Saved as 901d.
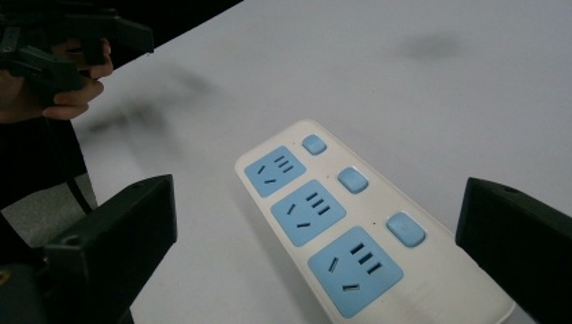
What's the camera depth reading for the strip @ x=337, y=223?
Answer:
I'd say 6.2 inches.
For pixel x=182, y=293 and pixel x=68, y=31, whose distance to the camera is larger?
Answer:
My answer is pixel x=68, y=31.
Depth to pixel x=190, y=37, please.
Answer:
Looks like 20.3 inches.
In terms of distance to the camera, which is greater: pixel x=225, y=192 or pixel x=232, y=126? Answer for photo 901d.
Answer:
I think pixel x=232, y=126.
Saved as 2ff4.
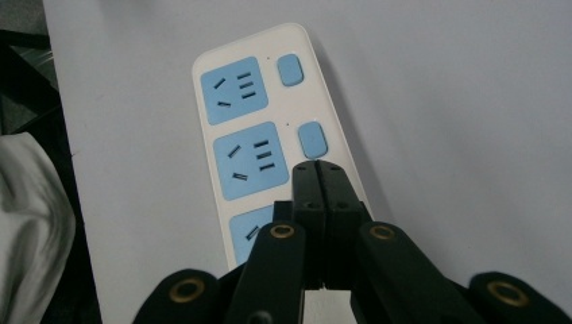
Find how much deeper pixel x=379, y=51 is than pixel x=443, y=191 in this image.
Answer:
Pixel x=379, y=51 is farther by 1.1 inches.
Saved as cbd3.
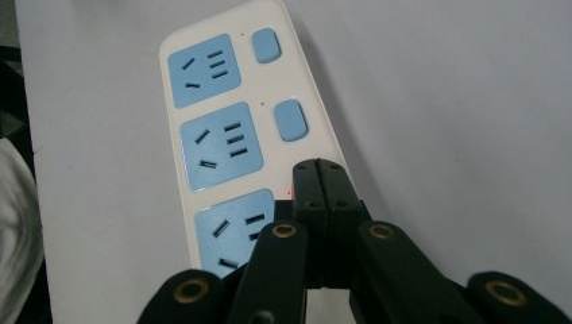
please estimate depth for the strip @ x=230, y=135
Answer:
Depth: 5.0 inches.
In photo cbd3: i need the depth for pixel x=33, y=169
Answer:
Roughly 13.0 inches from the viewpoint.
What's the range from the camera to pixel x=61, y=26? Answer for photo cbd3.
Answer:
Around 8.7 inches.
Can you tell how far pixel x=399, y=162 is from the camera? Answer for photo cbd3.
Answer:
Estimated at 5.4 inches.
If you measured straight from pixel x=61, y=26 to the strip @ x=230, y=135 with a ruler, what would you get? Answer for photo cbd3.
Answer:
That's roughly 7.7 inches.
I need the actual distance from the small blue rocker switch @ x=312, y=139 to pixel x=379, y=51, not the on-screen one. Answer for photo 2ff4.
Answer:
It comes to 3.3 inches.
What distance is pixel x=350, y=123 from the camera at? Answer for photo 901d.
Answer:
I'd say 9.8 inches.
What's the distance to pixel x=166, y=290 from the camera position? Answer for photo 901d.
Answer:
Estimated at 7.6 inches.
